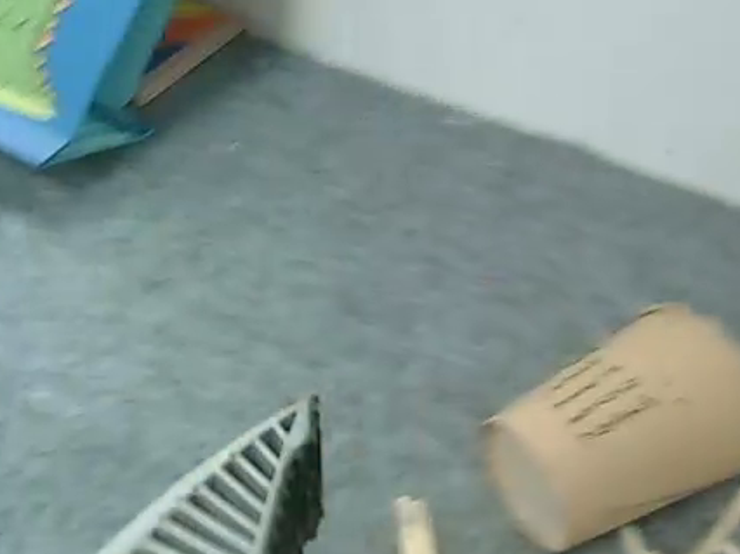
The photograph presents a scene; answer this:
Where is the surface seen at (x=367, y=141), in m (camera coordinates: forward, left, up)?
(0.466, 0.002, 0.080)

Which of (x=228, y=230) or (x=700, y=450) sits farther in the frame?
(x=228, y=230)

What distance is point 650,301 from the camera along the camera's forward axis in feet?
1.292

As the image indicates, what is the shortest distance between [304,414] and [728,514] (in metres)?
0.255

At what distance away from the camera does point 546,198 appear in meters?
0.444

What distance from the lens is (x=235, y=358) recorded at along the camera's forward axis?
344mm

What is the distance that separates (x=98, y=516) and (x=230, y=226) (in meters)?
0.164

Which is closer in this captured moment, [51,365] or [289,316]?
[51,365]

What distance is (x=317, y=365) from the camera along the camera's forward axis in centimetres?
34.5

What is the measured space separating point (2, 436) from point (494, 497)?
0.635ft

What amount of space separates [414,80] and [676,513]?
30.7 cm

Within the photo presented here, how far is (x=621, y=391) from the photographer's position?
272 millimetres

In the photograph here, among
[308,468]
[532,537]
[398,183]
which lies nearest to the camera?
[308,468]

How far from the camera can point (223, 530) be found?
96 mm

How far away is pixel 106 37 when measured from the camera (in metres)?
0.394

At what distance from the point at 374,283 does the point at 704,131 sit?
0.207 m

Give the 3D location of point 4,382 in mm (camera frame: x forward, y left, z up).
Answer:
(324, 150, -44)

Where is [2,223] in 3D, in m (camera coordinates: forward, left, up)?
(0.389, 0.179, 0.026)

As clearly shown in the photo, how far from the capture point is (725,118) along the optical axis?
0.423 m

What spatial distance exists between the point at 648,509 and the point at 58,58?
33.9cm

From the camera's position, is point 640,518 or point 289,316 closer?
point 640,518

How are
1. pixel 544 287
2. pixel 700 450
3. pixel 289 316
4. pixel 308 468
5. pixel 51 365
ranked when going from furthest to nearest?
1. pixel 544 287
2. pixel 289 316
3. pixel 51 365
4. pixel 700 450
5. pixel 308 468

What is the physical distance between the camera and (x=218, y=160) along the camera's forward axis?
439 millimetres
